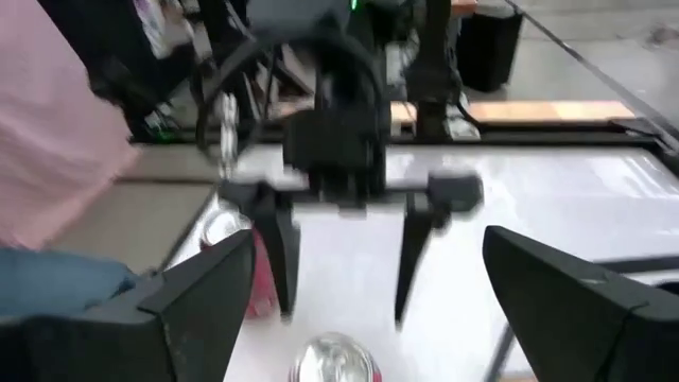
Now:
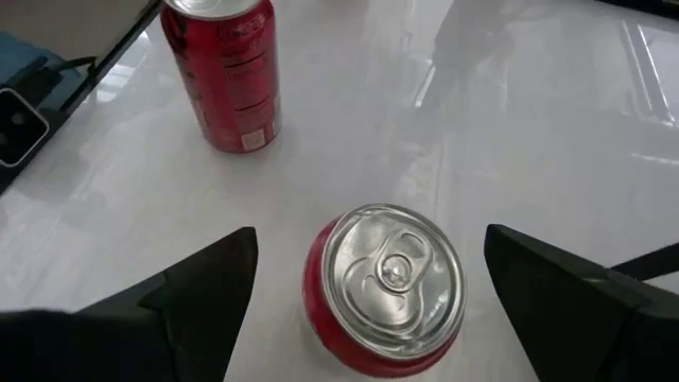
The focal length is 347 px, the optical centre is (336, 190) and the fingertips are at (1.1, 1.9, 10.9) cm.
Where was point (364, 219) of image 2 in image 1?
[314, 347]
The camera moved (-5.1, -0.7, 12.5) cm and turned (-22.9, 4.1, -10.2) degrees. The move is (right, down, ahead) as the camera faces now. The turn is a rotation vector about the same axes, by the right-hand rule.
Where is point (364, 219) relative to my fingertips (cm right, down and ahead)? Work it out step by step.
Match in image 1: (314, 347)
Lens distortion: small
Corrected for the turn = (314, 347) rotated by (22.9, -4.1, 10.2) degrees = (278, 192)
Shift in x = 278 - 364 = -86 px
Pixels from centre = 278 - 336 = -58 px
Depth = (focal length * move right - pixels from centre * move ahead) / shift = (347 * (-5.1) - (-58) * 12.5) / (-86) = (-1769.7 - (-725)) / (-86) = -1044.7 / (-86) = 12.1 cm
Right of the camera = (x - centre x) * depth / focal length = (364 - 336) * 12.1 / 347 = 1.0 cm
Down from the camera = (y - centre y) * depth / focal length = (219 - 190) * 12.1 / 347 = 1.0 cm
Offset = (right, down, depth) - fingertips = (1.0, 1.0, 12.1) - (1.1, 1.9, 10.9) = (-0.1, -0.9, 1.2) cm
Is that point where the fingertips would close? maybe
